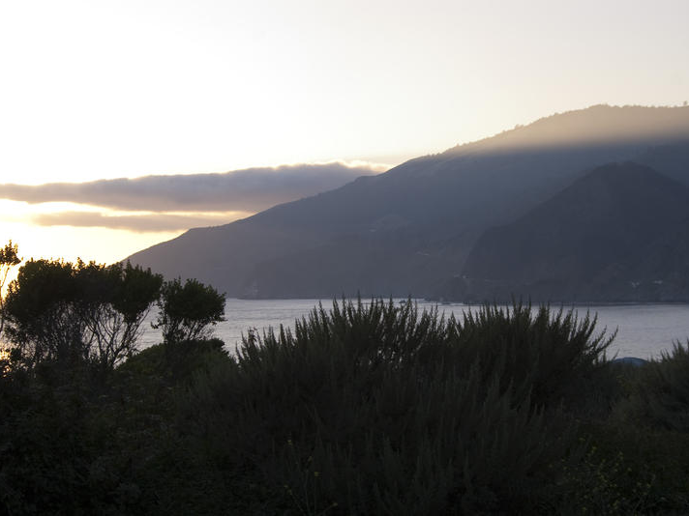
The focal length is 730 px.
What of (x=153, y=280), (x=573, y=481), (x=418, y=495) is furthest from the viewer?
(x=153, y=280)

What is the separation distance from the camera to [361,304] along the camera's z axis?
10895 millimetres

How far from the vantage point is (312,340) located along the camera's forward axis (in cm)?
1004

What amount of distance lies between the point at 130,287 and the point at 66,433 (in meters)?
17.4

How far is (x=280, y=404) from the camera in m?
8.81

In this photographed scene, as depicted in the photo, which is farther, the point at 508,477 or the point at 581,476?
the point at 581,476

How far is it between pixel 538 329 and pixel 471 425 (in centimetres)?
497

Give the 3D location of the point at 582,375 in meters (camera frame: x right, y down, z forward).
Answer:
(4.11, 2.04, 12.49)

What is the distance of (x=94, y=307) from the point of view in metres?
23.8

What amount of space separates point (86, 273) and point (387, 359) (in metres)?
16.1

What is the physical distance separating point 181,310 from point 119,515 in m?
20.0

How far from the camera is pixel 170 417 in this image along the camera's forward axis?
11706mm

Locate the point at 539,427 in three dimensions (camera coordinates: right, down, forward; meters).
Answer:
(2.07, 1.81, 7.69)

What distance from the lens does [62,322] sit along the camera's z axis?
23.6 metres

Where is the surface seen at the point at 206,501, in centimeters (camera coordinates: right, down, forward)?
(-146, 258, 775)

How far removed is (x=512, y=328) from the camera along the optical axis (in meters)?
12.2

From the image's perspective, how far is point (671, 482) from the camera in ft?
32.8

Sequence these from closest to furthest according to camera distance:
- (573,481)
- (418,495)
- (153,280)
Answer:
(418,495) < (573,481) < (153,280)

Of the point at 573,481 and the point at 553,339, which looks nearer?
the point at 573,481

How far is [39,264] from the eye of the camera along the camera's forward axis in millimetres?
23020

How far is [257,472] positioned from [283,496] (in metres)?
0.72

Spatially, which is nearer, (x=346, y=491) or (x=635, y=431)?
(x=346, y=491)

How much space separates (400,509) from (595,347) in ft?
24.1
